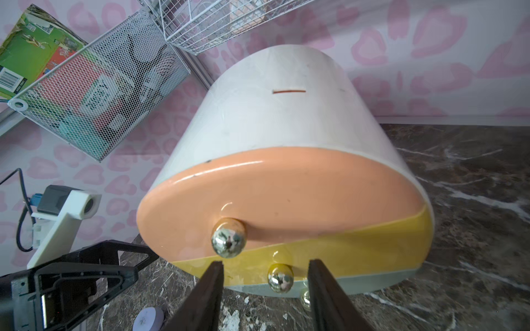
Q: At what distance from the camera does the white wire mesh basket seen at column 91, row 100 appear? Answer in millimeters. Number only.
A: 463
